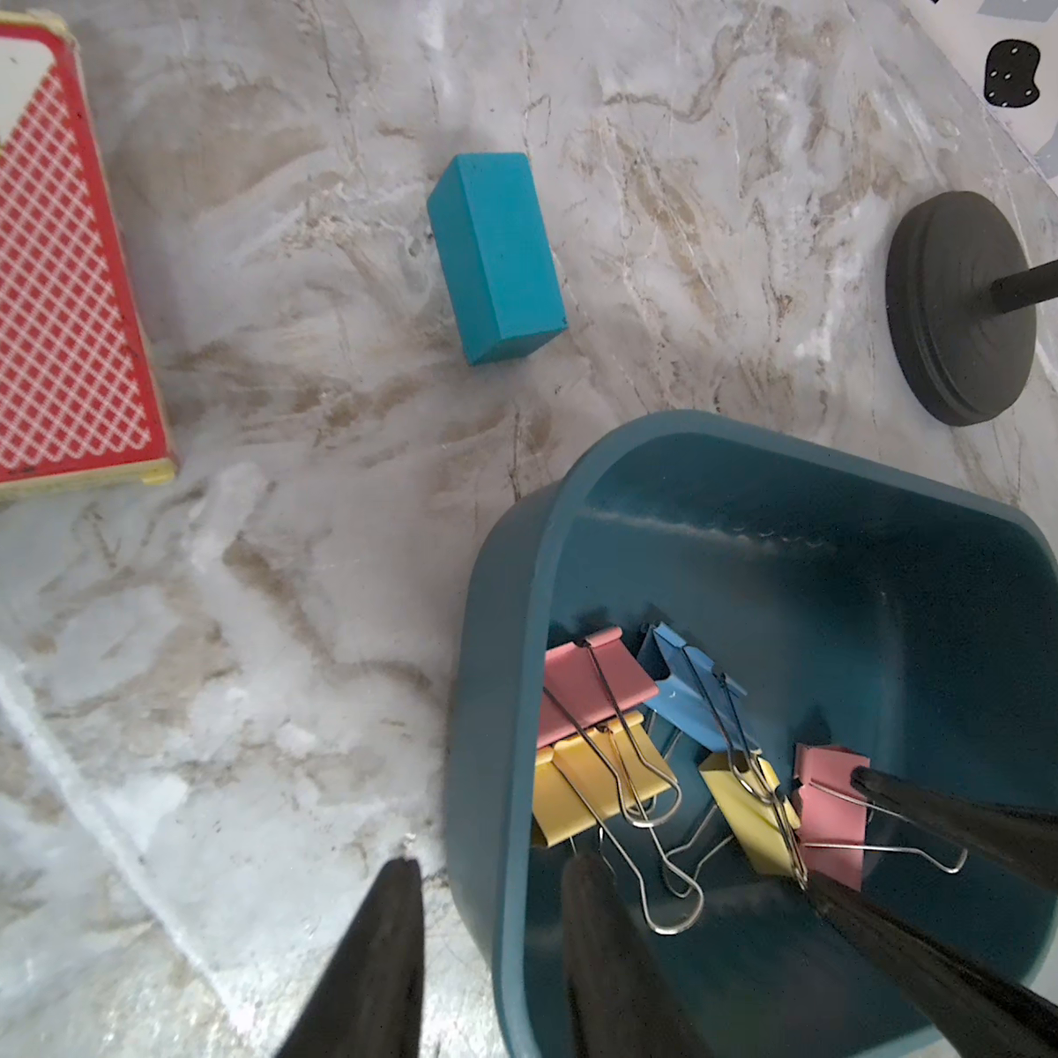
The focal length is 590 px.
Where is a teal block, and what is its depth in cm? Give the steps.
Pixel: (484, 207)
Edges: (442, 267), (547, 241)
Size in pixels = √((547 − 442)² + (267 − 241)²) = 108 px
True size ≈ 3.3 cm
Distance from the camera = focal length × true size / size in pixels = 590 × 3.3 / 108 = 18.0 cm
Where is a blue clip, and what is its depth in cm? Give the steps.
Pixel: (696, 699)
Edges: (674, 726), (715, 669)
Size in pixels = √((715 − 674)² + (726 − 669)²) = 70 px
True size ≈ 2.7 cm
Distance from the camera = focal length × true size / size in pixels = 590 × 2.7 / 70 = 22.8 cm
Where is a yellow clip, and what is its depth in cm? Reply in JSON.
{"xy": [561, 813], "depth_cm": 18.5}
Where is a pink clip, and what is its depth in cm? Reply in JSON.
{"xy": [572, 677], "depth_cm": 19.4}
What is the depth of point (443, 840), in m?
0.184
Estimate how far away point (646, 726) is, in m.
0.217
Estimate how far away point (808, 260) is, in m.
0.275
